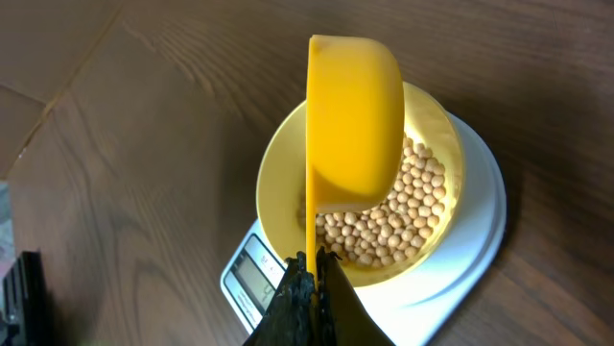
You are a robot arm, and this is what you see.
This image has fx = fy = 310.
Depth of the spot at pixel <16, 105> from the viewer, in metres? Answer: 0.686 m
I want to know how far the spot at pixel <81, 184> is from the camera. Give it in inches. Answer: 20.3 in
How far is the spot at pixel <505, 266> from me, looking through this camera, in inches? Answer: 7.4 in
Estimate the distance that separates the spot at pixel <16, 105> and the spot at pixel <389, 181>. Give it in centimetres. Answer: 90.1 cm
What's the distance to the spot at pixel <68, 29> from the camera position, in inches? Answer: 26.4 in
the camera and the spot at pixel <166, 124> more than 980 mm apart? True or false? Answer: False
